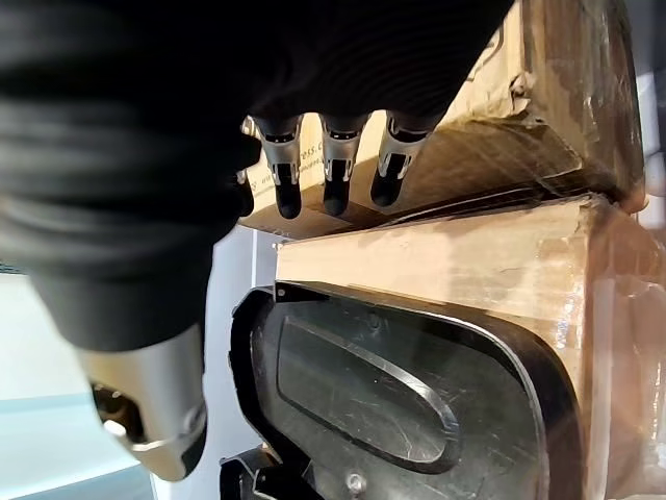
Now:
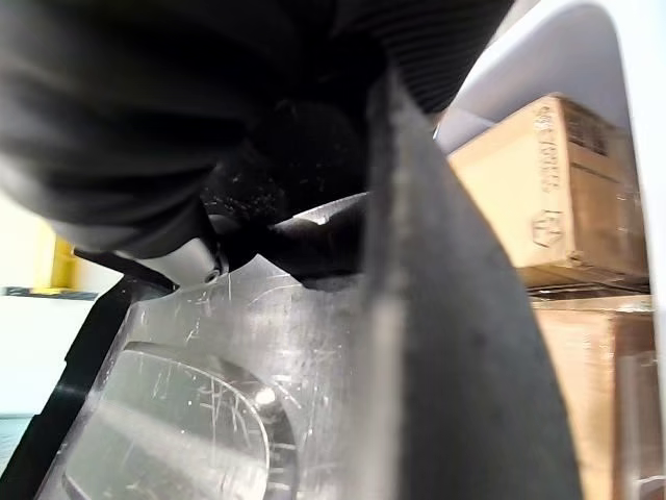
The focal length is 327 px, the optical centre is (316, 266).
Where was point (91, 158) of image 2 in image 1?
on the gripper
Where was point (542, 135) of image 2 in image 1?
out of view
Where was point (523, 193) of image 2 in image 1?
hidden
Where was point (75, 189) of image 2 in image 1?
on the gripper
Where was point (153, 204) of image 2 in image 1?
on the gripper
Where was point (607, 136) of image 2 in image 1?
out of view
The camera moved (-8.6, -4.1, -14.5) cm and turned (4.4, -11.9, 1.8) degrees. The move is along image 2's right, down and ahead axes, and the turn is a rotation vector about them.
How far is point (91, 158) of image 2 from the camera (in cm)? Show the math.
Same point in image 1: it moves with the camera, so can't triangulate
Estimated depth ≈ 5.2 cm
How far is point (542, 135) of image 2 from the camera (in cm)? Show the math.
Same point in image 1: out of view, so can't triangulate
Estimated depth ≈ 30.5 cm
